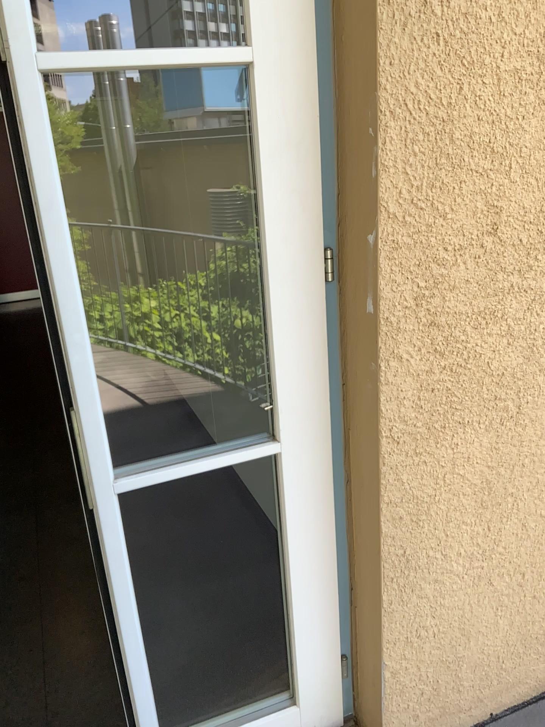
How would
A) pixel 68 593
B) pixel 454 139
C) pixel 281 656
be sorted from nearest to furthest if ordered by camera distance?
pixel 454 139, pixel 281 656, pixel 68 593

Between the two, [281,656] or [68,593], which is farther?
[68,593]

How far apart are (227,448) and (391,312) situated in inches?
18.0

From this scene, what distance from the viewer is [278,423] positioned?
52.6 inches

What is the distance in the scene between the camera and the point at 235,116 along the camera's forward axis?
2037 mm

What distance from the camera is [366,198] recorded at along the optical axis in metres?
1.14

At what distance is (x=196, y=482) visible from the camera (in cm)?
296

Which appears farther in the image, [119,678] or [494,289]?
[119,678]

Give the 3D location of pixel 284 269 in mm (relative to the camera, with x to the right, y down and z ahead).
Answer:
(25, -173, 1226)

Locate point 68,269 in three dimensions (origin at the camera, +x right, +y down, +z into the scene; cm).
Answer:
(-37, -15, 109)

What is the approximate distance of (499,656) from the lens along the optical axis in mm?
1652

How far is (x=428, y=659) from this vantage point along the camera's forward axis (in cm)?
154

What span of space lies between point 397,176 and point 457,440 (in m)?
0.61

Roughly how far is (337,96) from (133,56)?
1.26 ft

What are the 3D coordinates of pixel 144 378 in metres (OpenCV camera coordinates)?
(-0.92, 0.16, 4.40)

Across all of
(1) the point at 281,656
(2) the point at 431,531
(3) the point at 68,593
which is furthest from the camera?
(3) the point at 68,593

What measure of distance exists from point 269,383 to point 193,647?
1.16 m

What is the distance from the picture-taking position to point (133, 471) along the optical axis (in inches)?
51.2

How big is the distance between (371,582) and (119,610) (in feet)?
1.92

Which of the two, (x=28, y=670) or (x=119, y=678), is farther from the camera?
(x=28, y=670)

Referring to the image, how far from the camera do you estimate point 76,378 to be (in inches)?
45.6

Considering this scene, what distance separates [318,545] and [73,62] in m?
1.15

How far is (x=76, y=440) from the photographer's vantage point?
1.21 metres
